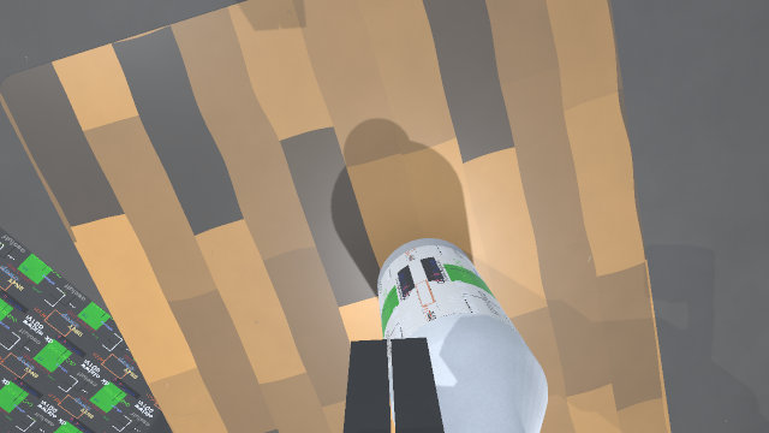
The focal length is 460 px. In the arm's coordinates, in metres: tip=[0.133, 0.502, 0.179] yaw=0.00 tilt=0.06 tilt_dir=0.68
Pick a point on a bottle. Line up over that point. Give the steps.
Bottle: pixel (462, 339)
Going straight down, the gripper lands at: (369, 205)
Error right in the image ≈ 0.033 m
Error up in the image ≈ -0.027 m
Image right, in the arm's axes = (cos(yaw), sin(yaw)) = (cos(0.00), sin(0.00)) = (1.000, 0.000)
Image up, in the arm's axes = (-sin(yaw), cos(yaw)) = (0.000, 1.000)
Move = error right × image right + error up × image up = 0.033 × (1.000, 0.000) + (-0.027) × (0.000, 1.000) = (0.033, -0.027) m
New position = tip + move = (0.133, 0.502) + (0.033, -0.027) = (0.166, 0.475) m
Length of the move = √(0.033² + (-0.027)²) = 0.043 m
Lined up before moving (within 0.02 m)? 0.043 ≥ 0.02, so no
